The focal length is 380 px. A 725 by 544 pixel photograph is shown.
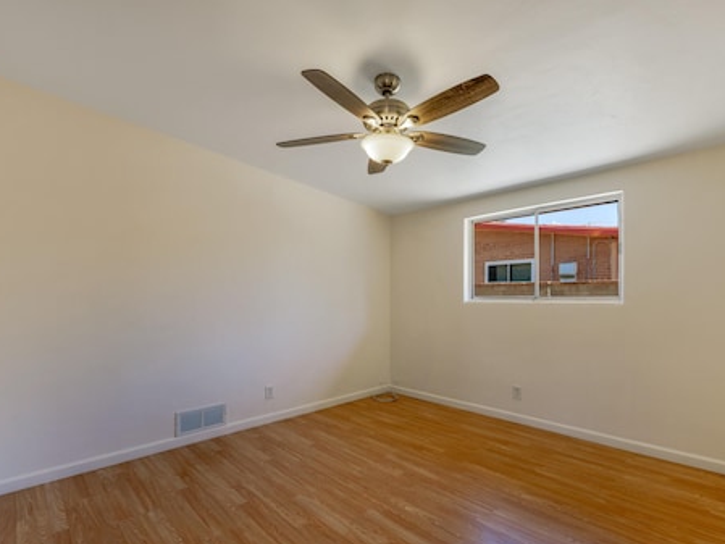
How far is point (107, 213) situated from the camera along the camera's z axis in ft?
9.50

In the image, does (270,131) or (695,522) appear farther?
(270,131)

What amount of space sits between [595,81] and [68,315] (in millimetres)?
3619

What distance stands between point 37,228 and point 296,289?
209cm

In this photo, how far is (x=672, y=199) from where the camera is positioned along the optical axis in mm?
2869

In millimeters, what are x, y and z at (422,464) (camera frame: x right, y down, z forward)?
(451, 1456, 2799)

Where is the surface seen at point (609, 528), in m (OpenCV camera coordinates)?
(1.34, 1.40, 1.99)

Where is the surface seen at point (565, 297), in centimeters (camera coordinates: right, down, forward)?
(188, 25, 351)

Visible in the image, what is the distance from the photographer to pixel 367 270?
4.74 m

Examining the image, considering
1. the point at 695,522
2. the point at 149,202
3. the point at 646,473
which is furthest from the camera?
the point at 149,202

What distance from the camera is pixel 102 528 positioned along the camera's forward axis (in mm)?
2036

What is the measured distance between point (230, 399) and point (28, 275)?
177cm

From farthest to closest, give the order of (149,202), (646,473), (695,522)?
(149,202)
(646,473)
(695,522)

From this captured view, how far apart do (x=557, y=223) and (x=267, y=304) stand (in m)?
2.87

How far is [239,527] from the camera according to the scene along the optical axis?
205cm

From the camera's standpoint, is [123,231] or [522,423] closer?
[123,231]

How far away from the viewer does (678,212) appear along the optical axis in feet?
9.32

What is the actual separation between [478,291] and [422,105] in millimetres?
2737

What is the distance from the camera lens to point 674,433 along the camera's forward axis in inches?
109

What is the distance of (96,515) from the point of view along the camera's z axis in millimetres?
2158

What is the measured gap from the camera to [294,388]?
393cm

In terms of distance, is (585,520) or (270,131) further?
(270,131)

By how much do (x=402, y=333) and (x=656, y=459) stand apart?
8.91ft
